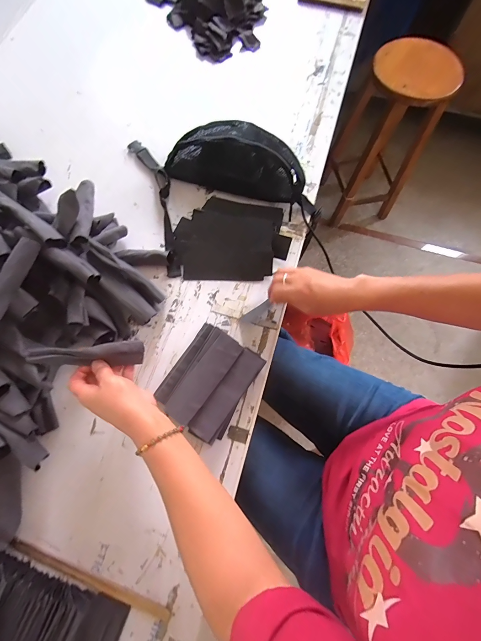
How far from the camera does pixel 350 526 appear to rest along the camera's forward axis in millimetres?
342

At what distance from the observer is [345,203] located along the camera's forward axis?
138.7 centimetres

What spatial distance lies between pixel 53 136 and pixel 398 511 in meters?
0.901

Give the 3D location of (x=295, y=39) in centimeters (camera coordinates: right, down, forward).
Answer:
(14.1, -72.3, 76.4)

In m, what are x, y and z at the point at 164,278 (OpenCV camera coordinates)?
(-0.143, -0.079, 0.558)

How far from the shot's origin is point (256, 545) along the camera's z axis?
0.321m

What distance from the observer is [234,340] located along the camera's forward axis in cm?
49.3

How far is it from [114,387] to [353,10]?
3.547 feet

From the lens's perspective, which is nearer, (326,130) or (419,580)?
(419,580)

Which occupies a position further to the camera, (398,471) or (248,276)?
(248,276)

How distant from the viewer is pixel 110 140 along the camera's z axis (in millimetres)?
679

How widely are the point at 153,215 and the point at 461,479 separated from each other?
609 millimetres

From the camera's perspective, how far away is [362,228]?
1.495 m

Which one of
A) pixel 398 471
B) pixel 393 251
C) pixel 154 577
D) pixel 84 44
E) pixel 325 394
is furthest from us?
pixel 393 251

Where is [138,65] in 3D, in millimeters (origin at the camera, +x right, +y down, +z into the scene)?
(-253, -633, 737)

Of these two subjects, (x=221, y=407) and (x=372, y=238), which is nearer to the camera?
(x=221, y=407)

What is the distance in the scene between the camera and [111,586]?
16.18 inches

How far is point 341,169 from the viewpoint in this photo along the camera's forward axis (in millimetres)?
1364

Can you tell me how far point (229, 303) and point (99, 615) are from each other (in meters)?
0.475

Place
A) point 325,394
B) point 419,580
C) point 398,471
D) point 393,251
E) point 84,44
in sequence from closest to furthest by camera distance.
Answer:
point 419,580, point 398,471, point 325,394, point 84,44, point 393,251

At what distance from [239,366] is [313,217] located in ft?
1.153

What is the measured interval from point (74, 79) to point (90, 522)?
93.2cm

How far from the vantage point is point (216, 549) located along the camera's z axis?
1.006ft
